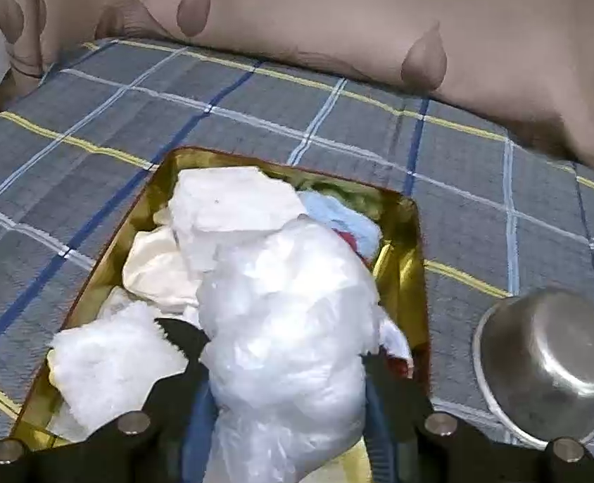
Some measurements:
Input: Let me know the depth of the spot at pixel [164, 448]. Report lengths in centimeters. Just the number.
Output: 7.4
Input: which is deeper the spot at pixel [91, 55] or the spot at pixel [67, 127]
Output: spot at pixel [91, 55]
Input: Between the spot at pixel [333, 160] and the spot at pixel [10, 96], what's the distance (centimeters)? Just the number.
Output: 68.0
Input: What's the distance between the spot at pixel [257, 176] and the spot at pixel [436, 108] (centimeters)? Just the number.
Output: 29.7
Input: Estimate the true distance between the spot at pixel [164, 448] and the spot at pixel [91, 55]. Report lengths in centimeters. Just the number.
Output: 53.5
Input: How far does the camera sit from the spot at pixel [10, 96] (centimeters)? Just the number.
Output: 66.3
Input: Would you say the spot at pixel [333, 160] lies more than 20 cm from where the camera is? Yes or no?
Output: yes
